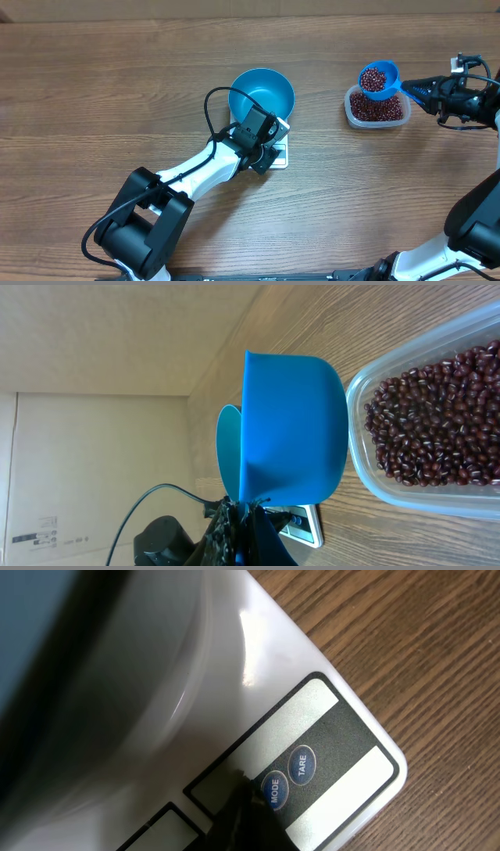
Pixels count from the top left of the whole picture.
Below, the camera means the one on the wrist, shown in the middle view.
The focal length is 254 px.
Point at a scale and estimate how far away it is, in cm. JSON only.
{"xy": [301, 520], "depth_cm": 39.6}
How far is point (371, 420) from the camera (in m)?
0.224
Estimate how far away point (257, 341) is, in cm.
52.8
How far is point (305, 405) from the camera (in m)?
0.094
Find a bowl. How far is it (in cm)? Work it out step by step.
Location: (227, 452)
Opposite edges: (227, 494), (228, 405)
Apparent size = √((228 - 227)² + (494 - 405)²) = 89 px
Actual size ≈ 16.1 cm
Distance from the camera = focal length · actual size / apparent size = 254 · 16.1 / 89 = 45.9 cm
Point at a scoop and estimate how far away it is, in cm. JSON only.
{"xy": [293, 433], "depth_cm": 9.2}
